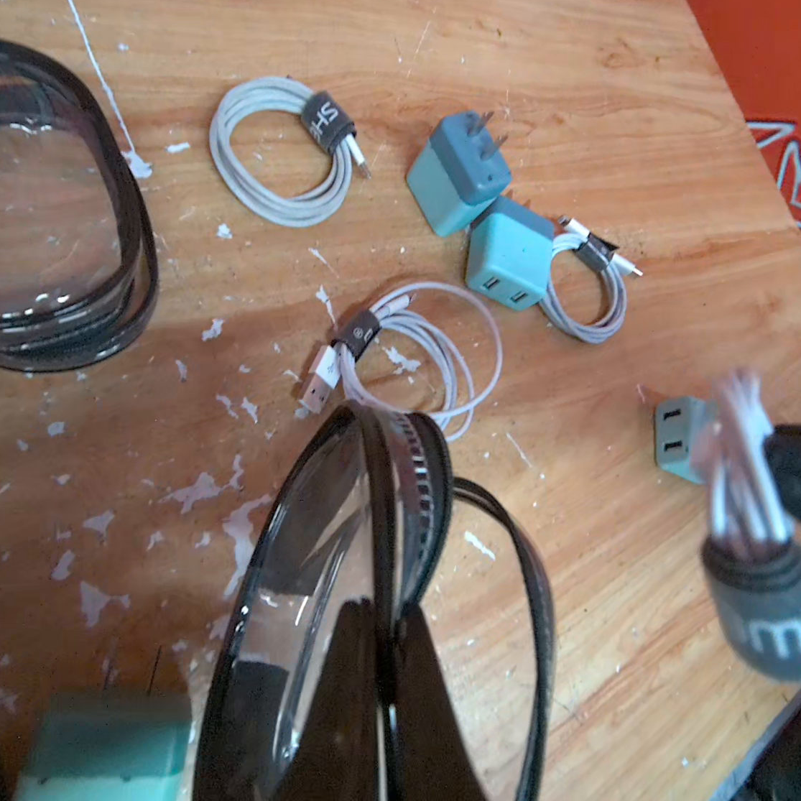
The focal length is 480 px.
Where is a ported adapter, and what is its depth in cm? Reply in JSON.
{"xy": [508, 261], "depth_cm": 25.2}
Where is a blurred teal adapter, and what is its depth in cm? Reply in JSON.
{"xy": [113, 745], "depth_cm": 13.5}
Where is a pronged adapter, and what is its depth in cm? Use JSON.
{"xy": [455, 170], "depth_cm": 23.8}
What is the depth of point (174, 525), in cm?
17.7
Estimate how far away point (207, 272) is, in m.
0.210
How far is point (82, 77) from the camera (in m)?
0.212
